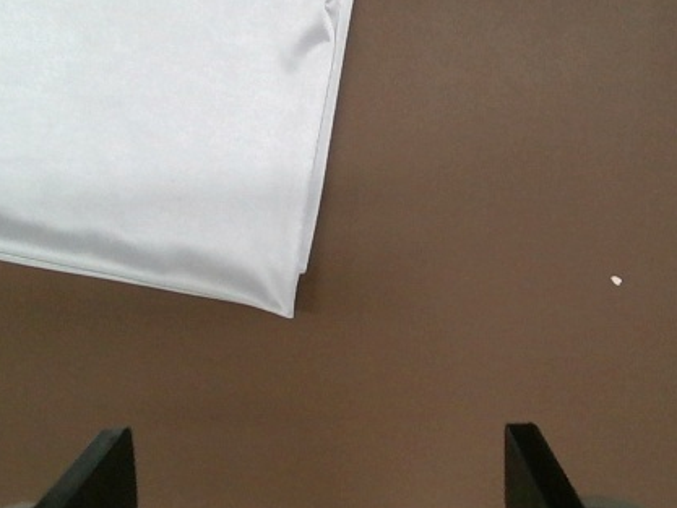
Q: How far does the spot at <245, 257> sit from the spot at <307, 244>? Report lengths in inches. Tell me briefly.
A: Looks like 2.4 inches.
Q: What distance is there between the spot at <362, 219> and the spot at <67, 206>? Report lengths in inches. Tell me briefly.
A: Approximately 11.1 inches.
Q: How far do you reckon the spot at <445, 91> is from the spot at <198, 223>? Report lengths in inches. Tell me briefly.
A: It comes to 10.3 inches.
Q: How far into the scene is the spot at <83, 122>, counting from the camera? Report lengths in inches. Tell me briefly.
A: Maybe 23.3 inches.
